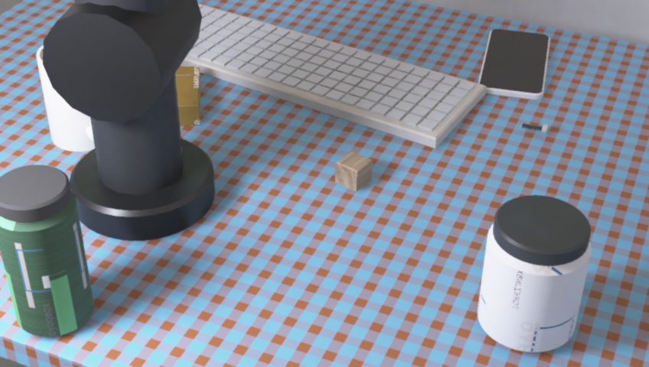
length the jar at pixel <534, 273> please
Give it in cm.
Around 12.3 cm

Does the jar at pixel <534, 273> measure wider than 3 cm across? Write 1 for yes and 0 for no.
1

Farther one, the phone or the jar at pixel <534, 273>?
The phone

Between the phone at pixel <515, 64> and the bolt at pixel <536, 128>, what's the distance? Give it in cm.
Around 13.6 cm

